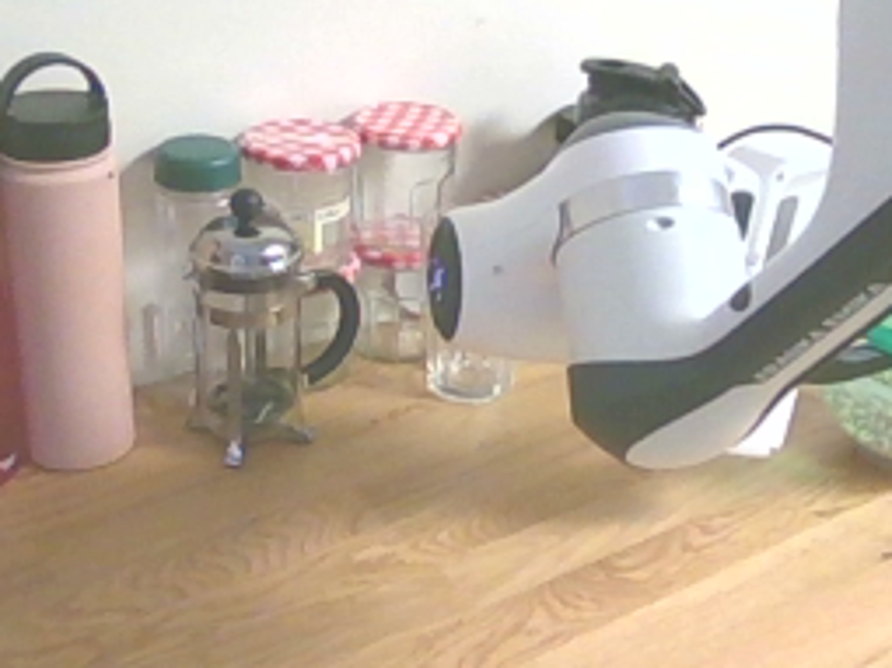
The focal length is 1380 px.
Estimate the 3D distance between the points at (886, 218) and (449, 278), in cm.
27.1
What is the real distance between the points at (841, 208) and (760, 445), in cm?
34.7
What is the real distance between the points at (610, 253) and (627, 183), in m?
0.036
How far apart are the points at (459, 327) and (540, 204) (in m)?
0.081
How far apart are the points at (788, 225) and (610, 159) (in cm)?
18.4
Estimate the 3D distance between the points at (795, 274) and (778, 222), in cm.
24.8
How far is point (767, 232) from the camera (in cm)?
81.3
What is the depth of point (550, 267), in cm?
72.3
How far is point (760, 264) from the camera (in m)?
0.824
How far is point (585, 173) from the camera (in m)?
0.690
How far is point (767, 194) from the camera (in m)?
0.794
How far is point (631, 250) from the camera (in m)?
0.665
